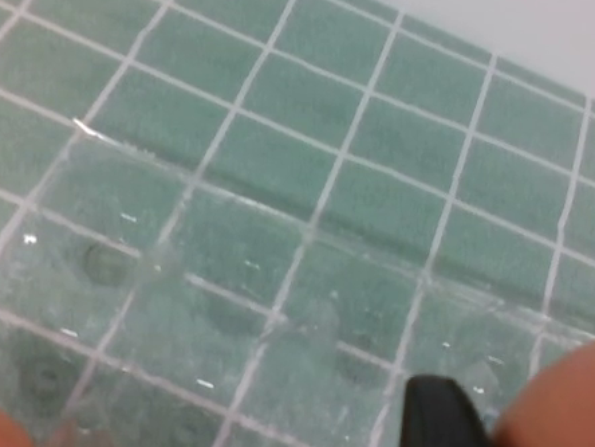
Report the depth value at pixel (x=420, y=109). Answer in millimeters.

roughly 377 millimeters

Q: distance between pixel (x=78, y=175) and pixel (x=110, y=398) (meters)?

roughly 0.091 meters

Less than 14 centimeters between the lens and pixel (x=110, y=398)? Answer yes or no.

no

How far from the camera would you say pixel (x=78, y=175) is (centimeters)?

roughly 31.5 centimeters

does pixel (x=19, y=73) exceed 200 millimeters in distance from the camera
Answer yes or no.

yes

